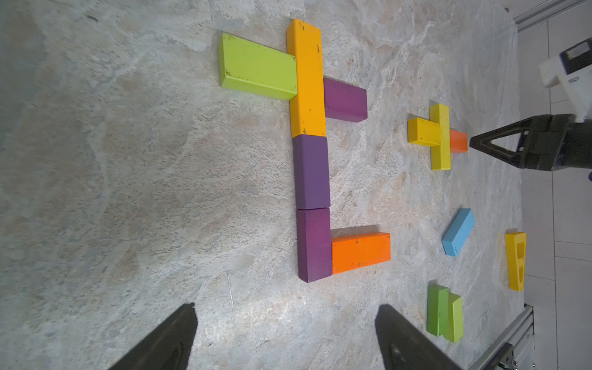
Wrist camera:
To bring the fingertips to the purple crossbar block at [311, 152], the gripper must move 2.0 centimetres to the right, 3.8 centimetres up and 11.0 centimetres forward.
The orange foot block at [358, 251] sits 12.9 centimetres from the gripper's fingertips.
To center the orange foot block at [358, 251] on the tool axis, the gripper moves 6.9 centimetres to the right and 5.1 centimetres down.
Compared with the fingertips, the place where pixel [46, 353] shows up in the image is lower.
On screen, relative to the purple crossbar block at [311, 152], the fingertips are lower.
